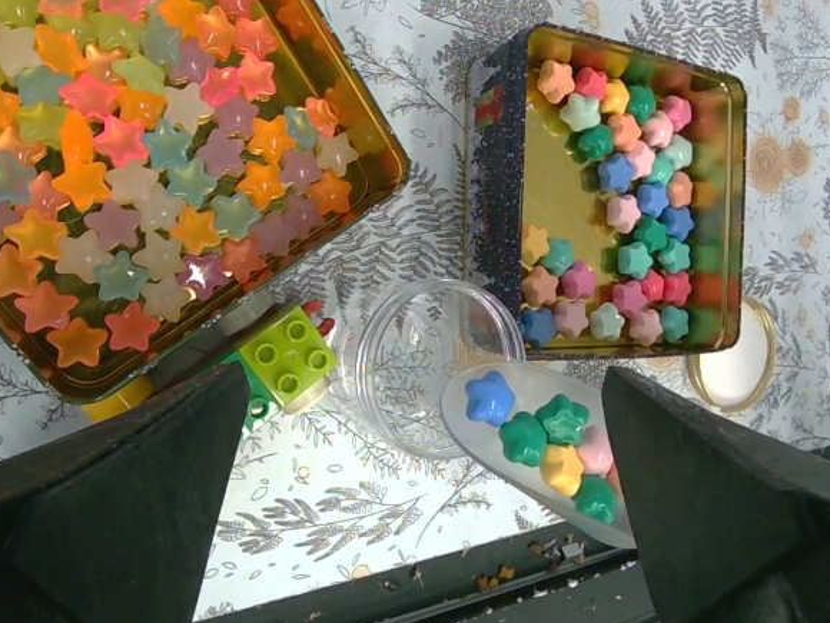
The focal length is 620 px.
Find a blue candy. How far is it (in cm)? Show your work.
Location: (490, 395)
Opposite edges: (489, 373), (492, 426)
Size in pixels = sqrt((492 - 489)^2 + (426 - 373)^2) = 53 px
Real size: about 2.2 cm
Distance from the camera = focal length * real size / size in pixels = 620 * 2.2 / 53 = 25.7 cm
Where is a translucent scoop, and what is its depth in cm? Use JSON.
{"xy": [537, 383], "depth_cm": 27.3}
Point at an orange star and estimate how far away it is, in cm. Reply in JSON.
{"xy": [77, 340], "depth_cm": 25.5}
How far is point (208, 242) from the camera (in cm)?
27.8
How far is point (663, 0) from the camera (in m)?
0.418
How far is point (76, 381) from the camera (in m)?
0.260
